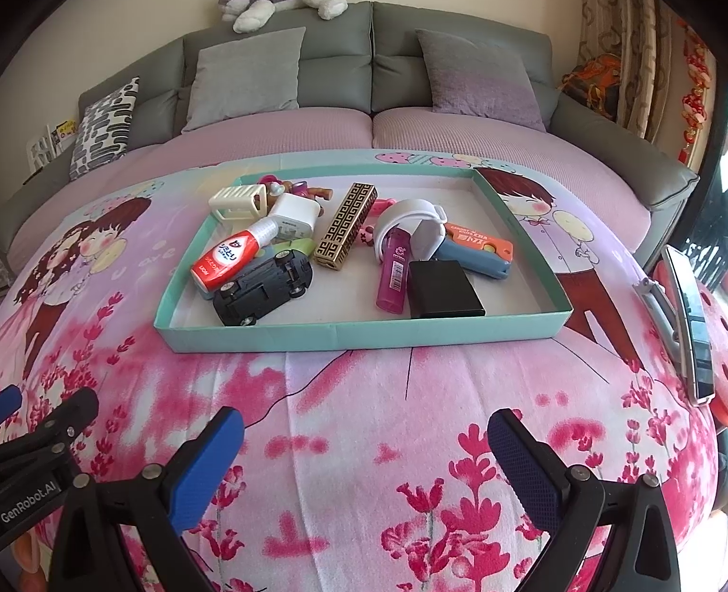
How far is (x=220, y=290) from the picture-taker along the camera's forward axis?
0.579 ft

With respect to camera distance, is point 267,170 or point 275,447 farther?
point 267,170

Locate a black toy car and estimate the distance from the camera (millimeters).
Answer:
(262, 286), 192 millimeters

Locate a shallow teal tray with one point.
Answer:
(358, 337)

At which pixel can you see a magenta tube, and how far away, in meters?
[394, 270], 0.213 meters

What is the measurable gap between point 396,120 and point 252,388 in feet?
2.435

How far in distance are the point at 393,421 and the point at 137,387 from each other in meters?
0.176

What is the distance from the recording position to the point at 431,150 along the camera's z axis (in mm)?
517

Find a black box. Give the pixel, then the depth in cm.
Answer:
(444,289), 17.9 cm

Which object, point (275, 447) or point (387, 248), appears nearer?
point (275, 447)

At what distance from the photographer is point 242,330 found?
163 millimetres

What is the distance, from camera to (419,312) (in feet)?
0.561

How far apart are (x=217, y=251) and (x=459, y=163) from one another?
37.8cm

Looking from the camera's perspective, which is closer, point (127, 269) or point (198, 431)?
point (198, 431)

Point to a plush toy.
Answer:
(276,1)

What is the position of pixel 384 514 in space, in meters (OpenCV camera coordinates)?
(0.010, 0.102, 0.110)

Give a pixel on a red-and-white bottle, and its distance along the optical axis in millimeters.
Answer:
(231,261), 195 millimeters

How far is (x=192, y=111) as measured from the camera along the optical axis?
2.360ft

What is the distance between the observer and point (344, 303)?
0.685 ft

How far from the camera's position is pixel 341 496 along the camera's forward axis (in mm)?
117

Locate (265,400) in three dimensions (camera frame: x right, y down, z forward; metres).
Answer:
(-0.057, 0.059, 0.154)

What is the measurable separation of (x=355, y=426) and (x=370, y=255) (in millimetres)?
144

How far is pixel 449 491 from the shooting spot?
4.62 inches
